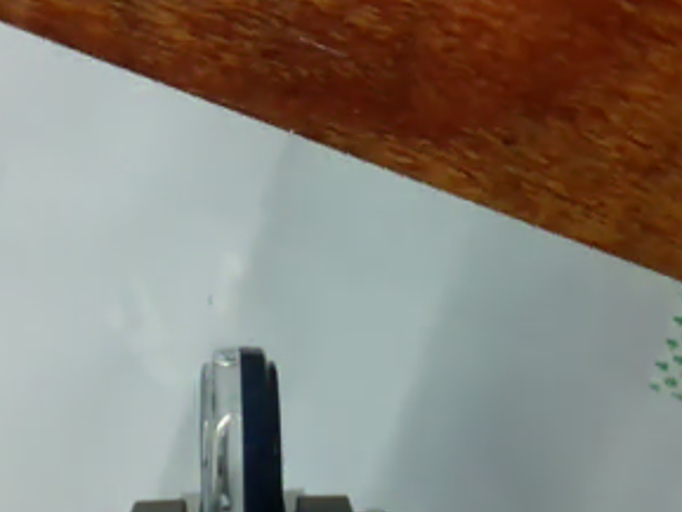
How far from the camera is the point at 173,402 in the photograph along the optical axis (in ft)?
1.043

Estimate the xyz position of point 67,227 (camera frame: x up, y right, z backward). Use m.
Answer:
(0.008, -0.082, -0.315)

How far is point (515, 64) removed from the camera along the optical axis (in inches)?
12.42

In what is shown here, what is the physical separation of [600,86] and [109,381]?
16.9 cm

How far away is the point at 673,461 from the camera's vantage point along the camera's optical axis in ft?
1.057

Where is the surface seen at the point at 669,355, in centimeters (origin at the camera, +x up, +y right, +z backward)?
(-2.9, 9.5, -32.1)

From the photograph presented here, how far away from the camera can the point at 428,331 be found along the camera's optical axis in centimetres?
31.9

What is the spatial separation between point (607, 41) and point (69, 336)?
181mm

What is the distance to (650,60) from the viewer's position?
0.316 m

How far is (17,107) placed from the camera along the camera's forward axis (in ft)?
1.027

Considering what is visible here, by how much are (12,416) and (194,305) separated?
0.065 meters

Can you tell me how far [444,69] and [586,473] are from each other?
0.125 metres

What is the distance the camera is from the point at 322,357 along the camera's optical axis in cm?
31.9

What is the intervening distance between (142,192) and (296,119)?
51 mm

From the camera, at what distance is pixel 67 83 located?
313mm

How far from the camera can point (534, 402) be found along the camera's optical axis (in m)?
0.320

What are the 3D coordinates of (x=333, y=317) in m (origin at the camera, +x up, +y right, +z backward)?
(-0.018, -0.002, -0.318)

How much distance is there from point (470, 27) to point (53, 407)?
0.552 ft
